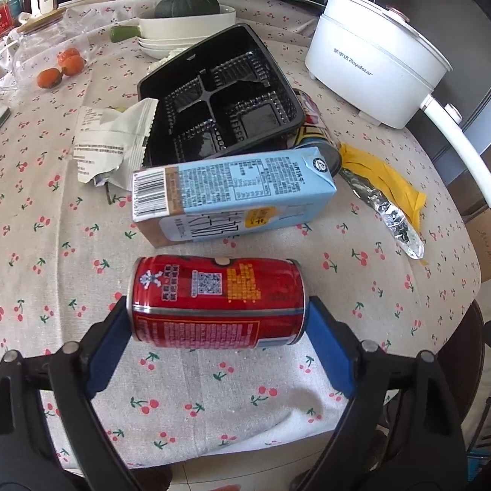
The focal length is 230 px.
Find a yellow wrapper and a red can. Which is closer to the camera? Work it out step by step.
Yellow wrapper: at (383, 178), depth ≈ 17.8 cm
Red can: at (216, 302), depth ≈ 10.0 cm
Comparison: 10.0 < 17.8
Closer to the camera: red can
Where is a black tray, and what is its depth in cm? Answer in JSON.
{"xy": [220, 94], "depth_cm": 14.6}
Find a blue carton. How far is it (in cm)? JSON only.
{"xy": [232, 196], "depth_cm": 11.9}
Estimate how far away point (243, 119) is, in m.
0.151
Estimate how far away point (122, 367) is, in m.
0.123
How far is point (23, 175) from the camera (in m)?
0.168
